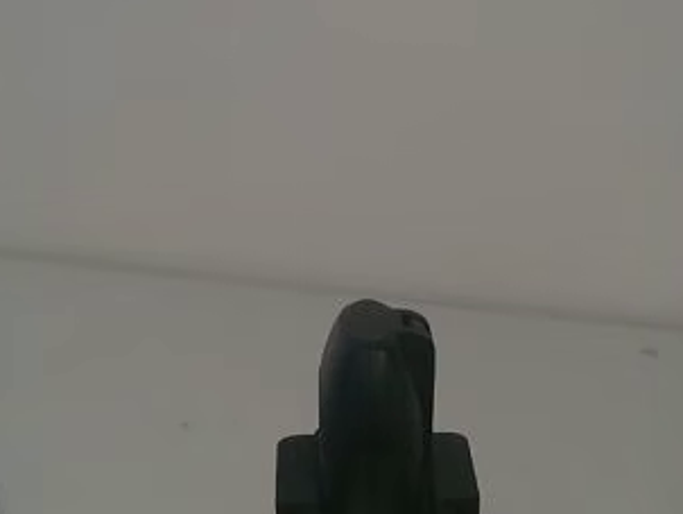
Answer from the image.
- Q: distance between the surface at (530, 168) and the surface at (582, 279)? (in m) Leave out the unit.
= 0.079
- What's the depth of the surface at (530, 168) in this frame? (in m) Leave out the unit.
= 0.520
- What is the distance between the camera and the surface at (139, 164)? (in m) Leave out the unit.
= 0.562
